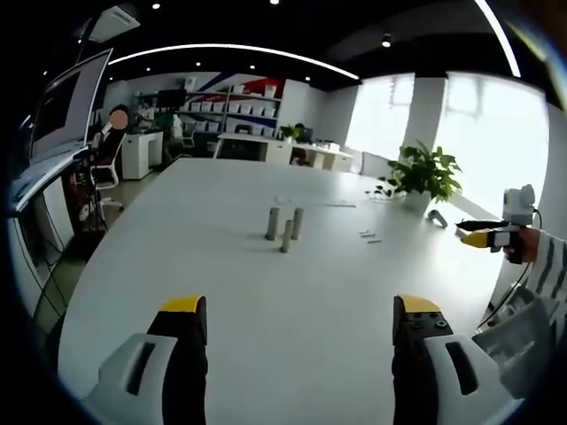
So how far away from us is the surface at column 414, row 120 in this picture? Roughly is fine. 223 cm
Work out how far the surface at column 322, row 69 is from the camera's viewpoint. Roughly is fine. 382 cm
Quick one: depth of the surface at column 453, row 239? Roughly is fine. 60 cm
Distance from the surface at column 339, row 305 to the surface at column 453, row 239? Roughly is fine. 71 cm
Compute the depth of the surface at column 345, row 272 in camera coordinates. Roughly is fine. 33 cm
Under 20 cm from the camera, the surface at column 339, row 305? nope
